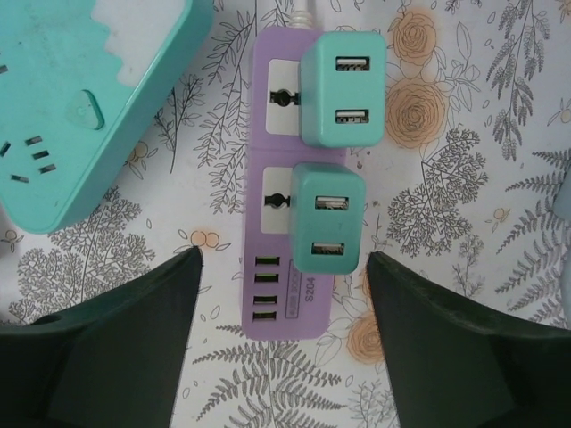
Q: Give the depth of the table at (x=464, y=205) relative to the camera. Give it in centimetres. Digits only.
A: 22.6
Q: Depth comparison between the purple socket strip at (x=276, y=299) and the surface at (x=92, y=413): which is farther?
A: purple socket strip at (x=276, y=299)
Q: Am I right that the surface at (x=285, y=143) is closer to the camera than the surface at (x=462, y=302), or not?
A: no
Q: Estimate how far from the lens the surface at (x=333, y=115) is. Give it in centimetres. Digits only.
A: 12.5
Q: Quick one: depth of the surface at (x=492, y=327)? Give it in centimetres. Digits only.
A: 6.8
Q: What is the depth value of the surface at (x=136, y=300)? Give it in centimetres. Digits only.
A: 8.9
